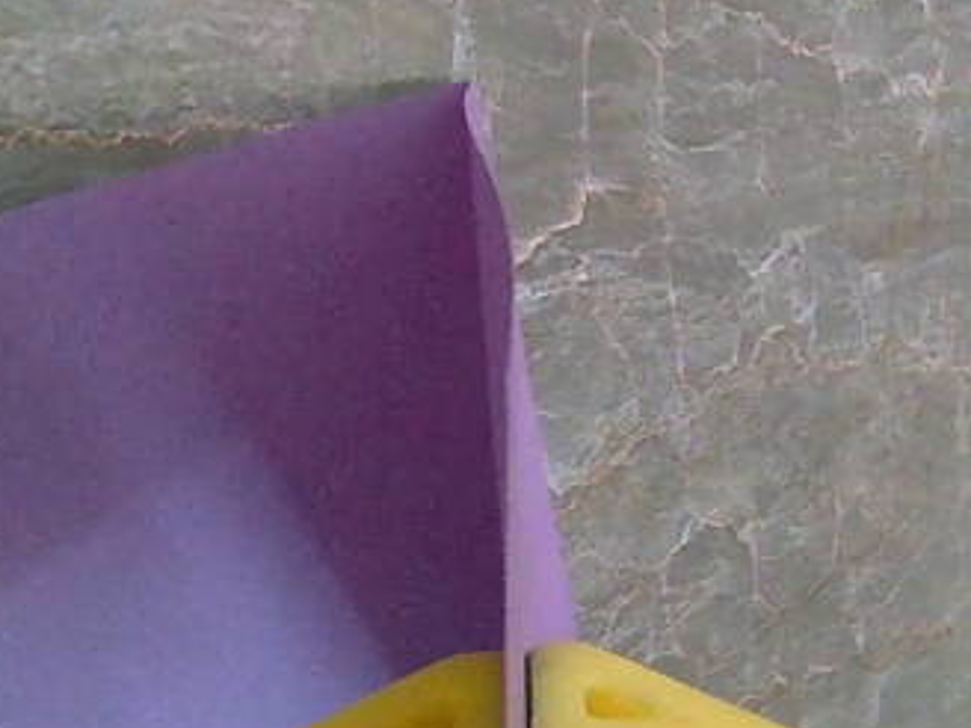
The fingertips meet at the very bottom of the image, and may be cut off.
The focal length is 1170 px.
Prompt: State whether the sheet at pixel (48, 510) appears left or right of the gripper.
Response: I'm going with left.

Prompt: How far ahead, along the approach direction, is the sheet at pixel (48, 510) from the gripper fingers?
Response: Close to 1.8 centimeters.

